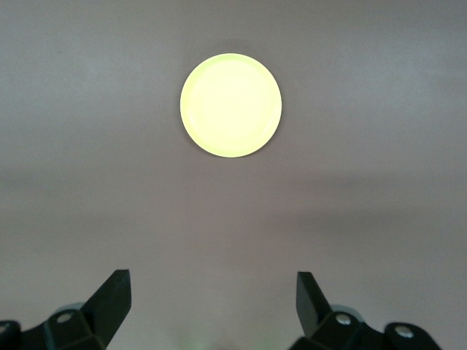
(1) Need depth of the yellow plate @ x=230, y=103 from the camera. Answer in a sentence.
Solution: The distance between the camera and the yellow plate @ x=230, y=103 comes out to 0.521 m.
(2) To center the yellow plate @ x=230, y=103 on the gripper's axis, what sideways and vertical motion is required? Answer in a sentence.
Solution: Depth aside, aligning with the yellow plate @ x=230, y=103 needs a move of 0.006 m to the right and 0.150 m up.
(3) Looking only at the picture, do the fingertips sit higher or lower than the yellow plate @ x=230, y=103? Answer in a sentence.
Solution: In the picture, the fingertips appear lower than the yellow plate @ x=230, y=103.
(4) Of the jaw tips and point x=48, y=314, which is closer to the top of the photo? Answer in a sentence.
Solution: The jaw tips are nearer the top of the photo than point x=48, y=314.
